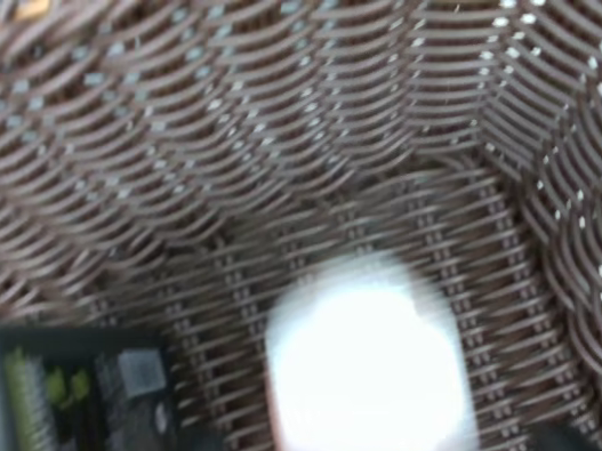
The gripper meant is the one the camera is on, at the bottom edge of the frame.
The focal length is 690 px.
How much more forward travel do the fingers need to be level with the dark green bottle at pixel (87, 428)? 1.8 centimetres forward.
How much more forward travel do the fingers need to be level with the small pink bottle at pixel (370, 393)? 8.0 centimetres forward.
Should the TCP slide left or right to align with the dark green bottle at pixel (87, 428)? Confirmed: left.
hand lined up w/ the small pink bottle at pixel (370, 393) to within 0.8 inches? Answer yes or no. No
